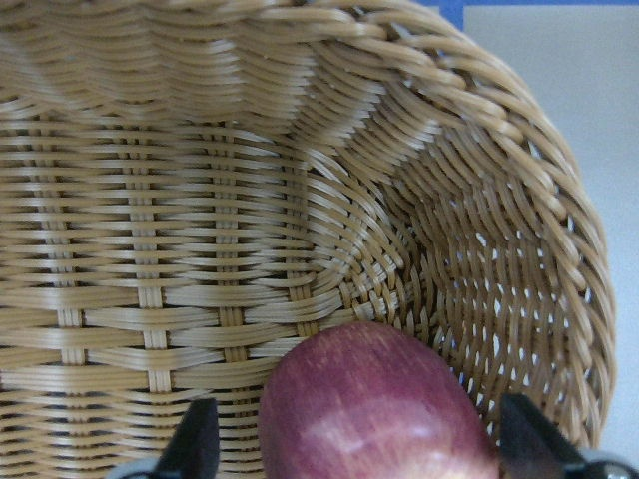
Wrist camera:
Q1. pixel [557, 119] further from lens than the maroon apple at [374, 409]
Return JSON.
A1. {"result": true}

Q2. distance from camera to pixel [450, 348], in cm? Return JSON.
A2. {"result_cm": 19.9}

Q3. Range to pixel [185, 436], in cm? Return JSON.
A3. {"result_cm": 12.1}

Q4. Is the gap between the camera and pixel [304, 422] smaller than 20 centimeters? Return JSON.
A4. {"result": true}

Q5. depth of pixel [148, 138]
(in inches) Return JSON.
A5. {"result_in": 6.8}

